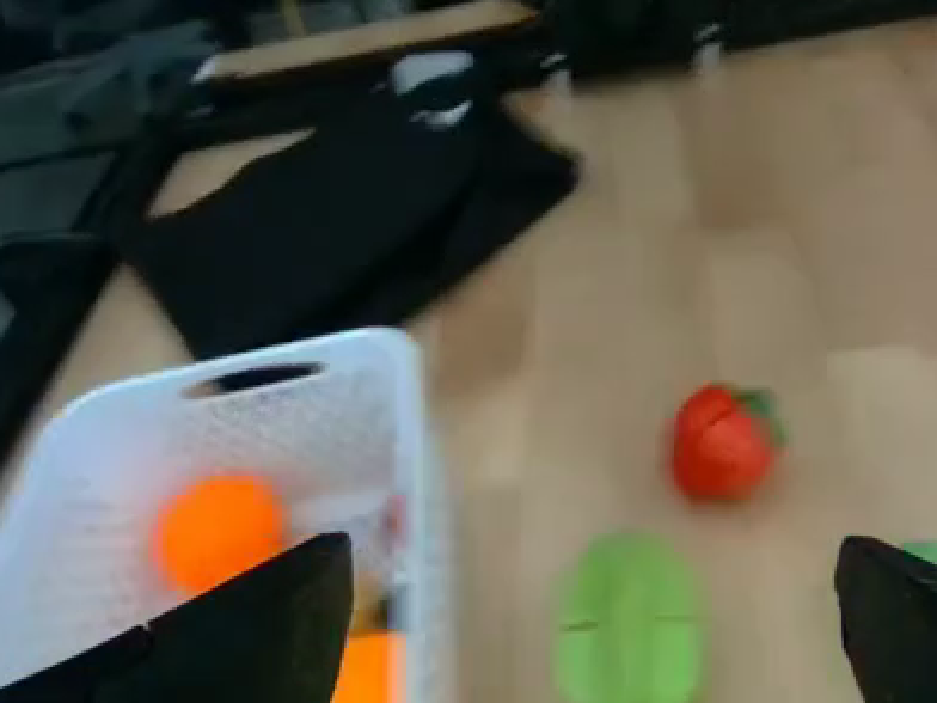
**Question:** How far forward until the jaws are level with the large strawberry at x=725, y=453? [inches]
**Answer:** 7.0 inches more.

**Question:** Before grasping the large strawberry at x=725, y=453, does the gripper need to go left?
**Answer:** no

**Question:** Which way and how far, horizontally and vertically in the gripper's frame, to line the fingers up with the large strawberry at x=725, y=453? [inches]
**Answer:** Go 2.5 inches right and 2.0 inches down.

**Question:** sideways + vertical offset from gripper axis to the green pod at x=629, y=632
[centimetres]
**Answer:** The gripper should go 2.2 centimetres right and 8.8 centimetres down.

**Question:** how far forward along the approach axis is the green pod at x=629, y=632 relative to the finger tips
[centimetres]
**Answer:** 11.5 centimetres forward.

